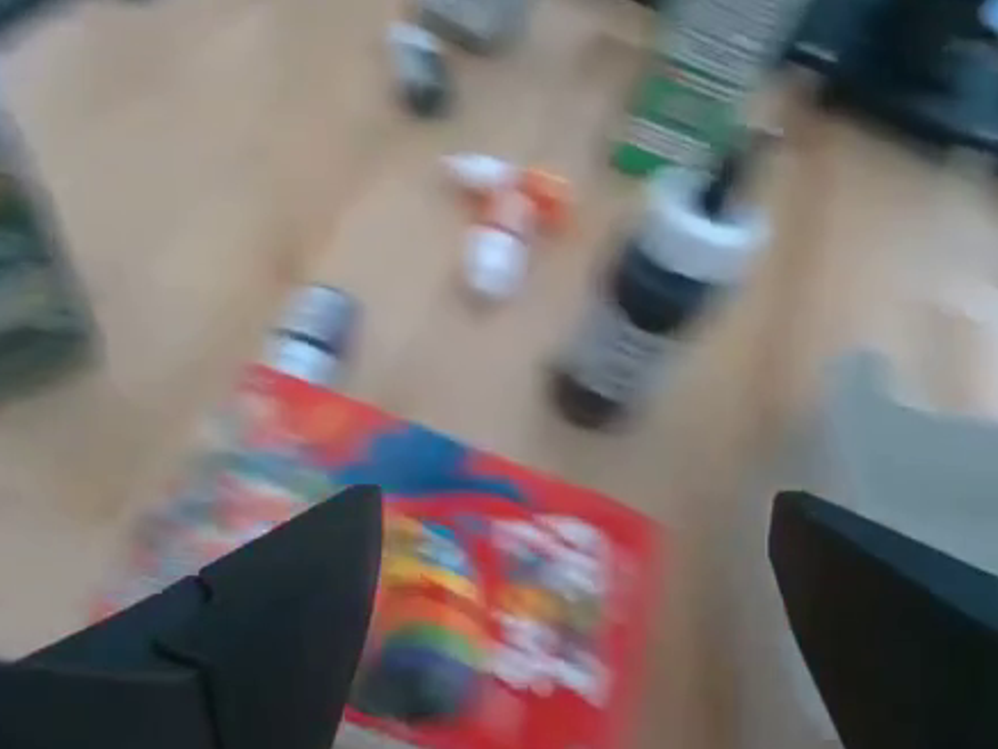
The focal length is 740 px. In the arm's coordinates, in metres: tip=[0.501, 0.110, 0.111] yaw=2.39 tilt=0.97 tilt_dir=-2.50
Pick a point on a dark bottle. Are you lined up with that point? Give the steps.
Dark bottle: pixel (654, 282)
Spot straight below the gripper: (482, 649)
Error right in the image ≈ 0.036 m
Error up in the image ≈ 0.089 m
Image right, in the arm's axes = (cos(yaw), sin(yaw)) = (cos(2.39), sin(2.39)) = (-0.731, 0.683)
Image up, in the arm's axes = (-sin(yaw), cos(yaw)) = (-0.683, -0.731)
Move = error right · image right + error up · image up = 0.036 · (-0.731, 0.683) + 0.089 · (-0.683, -0.731) = (-0.087, -0.040) m
New position = tip + move = (0.501, 0.110) + (-0.087, -0.040) = (0.414, 0.070) m
Length of the move = √((-0.087)² + (-0.040)²) = 0.096 m
Lined up (within 0.02 m)? 0.096 ≥ 0.02, so no
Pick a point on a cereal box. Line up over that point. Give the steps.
Cereal box: pixel (403, 576)
Spot straight below the gripper: (482, 649)
Error right in the image ≈ -0.020 m
Error up in the image ≈ 0.016 m
Image right, in the arm's axes = (cos(yaw), sin(yaw)) = (cos(2.39), sin(2.39)) = (-0.731, 0.683)
Image up, in the arm's axes = (-sin(yaw), cos(yaw)) = (-0.683, -0.731)
Move = error right · image right + error up · image up = -0.020 · (-0.731, 0.683) + 0.016 · (-0.683, -0.731) = (0.004, -0.025) m
New position = tip + move = (0.501, 0.110) + (0.004, -0.025) = (0.505, 0.085) m
Length of the move = √(0.004² + (-0.025)²) = 0.025 m
Lined up already (within 0.02 m)? 0.025 ≥ 0.02, so no
